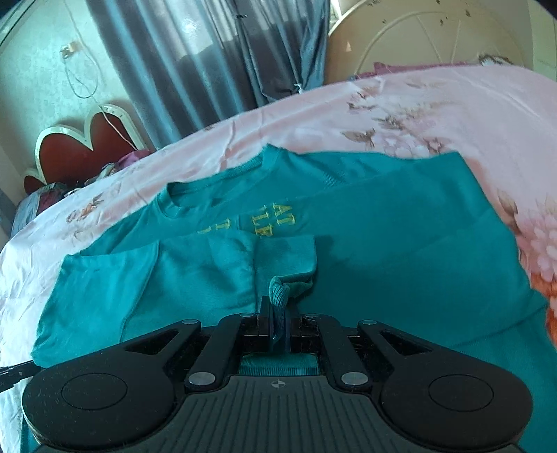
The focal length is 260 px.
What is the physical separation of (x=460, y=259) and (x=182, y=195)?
0.331 metres

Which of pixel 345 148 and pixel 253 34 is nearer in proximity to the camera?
pixel 345 148

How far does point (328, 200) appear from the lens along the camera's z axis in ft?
0.785

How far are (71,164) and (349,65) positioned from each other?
208.4 centimetres

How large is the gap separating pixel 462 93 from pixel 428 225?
36.6 cm

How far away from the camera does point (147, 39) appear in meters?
1.001

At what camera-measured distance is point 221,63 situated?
118.7 centimetres

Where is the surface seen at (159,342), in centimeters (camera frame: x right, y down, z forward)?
(-4.0, 3.4, 7.7)

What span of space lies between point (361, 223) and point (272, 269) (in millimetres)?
82

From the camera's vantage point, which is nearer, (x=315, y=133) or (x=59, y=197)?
(x=315, y=133)

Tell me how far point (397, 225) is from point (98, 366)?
0.683 ft

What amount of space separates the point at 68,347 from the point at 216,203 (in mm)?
249

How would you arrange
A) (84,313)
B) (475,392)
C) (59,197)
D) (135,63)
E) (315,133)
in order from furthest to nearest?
1. (59,197)
2. (135,63)
3. (315,133)
4. (84,313)
5. (475,392)

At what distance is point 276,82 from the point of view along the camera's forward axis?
131.6cm

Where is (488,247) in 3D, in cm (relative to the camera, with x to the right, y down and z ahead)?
(15.9, 0.5, 14.9)

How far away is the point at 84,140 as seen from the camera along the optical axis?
4.504 feet

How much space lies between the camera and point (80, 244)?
0.347 metres

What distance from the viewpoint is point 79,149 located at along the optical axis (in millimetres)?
1408

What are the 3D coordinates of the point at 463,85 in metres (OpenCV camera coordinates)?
(0.370, -0.312, 0.353)

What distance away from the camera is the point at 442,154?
9.00 inches

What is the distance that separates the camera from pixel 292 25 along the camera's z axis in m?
1.092

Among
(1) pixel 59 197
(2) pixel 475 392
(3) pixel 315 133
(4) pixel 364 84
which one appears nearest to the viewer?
(2) pixel 475 392

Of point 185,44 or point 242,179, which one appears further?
point 185,44
